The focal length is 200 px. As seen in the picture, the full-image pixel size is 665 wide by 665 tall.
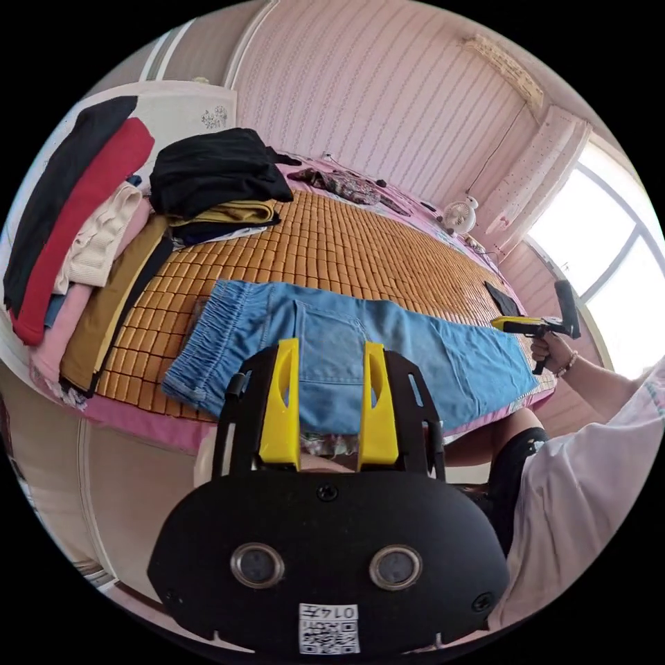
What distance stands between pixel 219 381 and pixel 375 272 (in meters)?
0.461

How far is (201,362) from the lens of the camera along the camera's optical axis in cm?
21.5

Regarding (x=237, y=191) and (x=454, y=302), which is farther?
(x=454, y=302)

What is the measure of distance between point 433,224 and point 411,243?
2.245ft

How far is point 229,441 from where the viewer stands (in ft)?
0.205

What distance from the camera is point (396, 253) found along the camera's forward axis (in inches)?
25.09

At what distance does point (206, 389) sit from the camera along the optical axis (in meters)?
0.196

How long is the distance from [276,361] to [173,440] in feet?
0.915

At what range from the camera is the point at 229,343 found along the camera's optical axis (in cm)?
24.8

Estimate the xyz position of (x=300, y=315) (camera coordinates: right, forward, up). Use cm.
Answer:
(-5.8, 31.8, 3.8)

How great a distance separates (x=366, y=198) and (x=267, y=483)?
1113mm

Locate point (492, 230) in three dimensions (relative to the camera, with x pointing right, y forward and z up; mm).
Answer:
(1729, 1544, 1197)

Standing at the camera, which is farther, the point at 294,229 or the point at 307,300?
the point at 294,229

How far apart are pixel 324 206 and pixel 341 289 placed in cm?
48.6

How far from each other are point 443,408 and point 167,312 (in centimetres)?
53.8

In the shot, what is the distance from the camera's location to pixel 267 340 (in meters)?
0.272

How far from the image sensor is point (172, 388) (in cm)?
17.9

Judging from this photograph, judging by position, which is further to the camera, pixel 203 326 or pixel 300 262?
pixel 300 262

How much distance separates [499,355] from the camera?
1.713 ft

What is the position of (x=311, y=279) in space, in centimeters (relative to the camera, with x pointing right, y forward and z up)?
(-5.4, 41.0, 12.8)

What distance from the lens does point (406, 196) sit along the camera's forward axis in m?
1.384

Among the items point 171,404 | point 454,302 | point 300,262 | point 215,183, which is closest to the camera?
point 171,404

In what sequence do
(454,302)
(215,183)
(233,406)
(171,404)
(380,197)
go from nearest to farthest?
(233,406), (171,404), (215,183), (454,302), (380,197)
